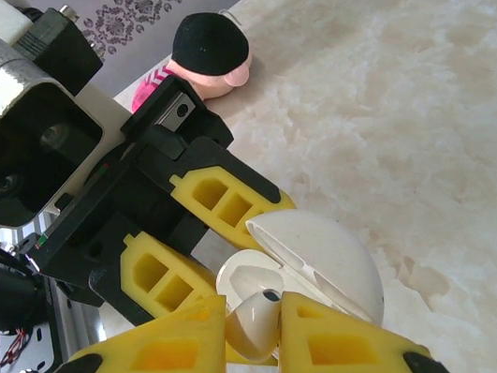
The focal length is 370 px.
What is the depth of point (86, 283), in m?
0.139
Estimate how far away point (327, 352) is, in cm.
7.2
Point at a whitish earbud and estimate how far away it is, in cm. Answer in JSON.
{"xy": [252, 325], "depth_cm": 8.2}
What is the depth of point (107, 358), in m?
0.063
